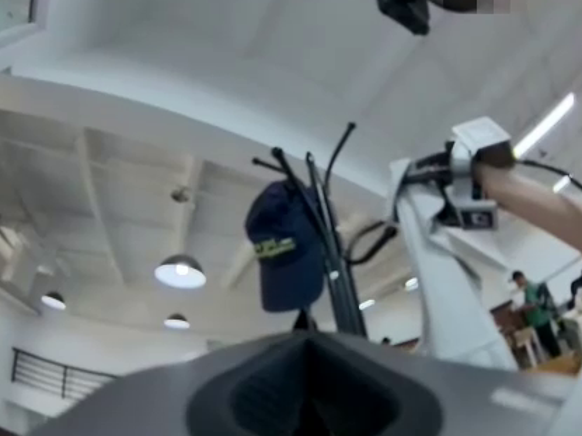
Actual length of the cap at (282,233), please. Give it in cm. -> 22.5 cm.
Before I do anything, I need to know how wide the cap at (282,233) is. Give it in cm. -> 11.8 cm.
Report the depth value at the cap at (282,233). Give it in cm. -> 35.4 cm.
